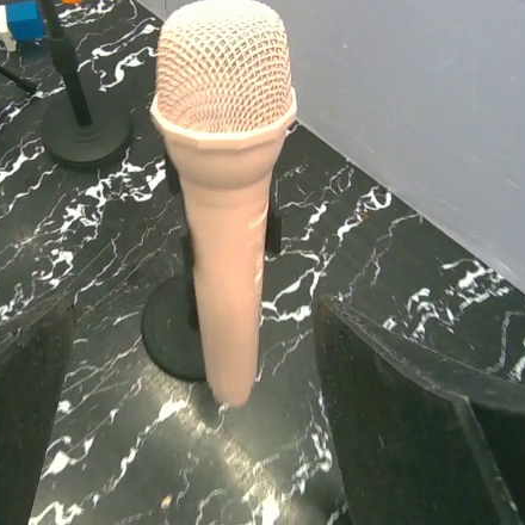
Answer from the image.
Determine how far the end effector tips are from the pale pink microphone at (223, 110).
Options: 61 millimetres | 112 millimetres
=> 61 millimetres
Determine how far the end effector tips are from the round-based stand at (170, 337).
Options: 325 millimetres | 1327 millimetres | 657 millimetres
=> 325 millimetres
